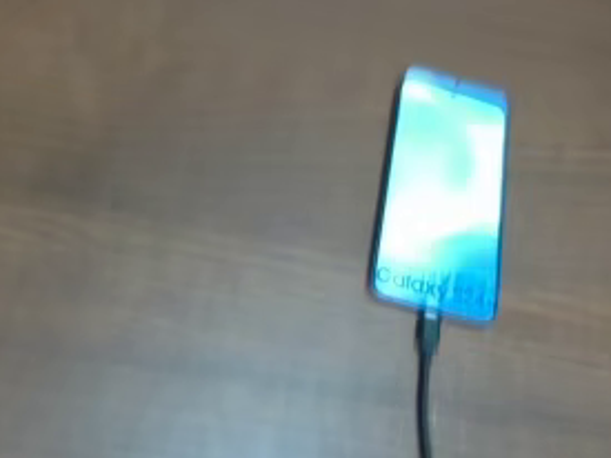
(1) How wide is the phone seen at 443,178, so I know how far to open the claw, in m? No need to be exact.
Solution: 0.08 meters
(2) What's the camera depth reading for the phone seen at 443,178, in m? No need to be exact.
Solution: 0.45 meters
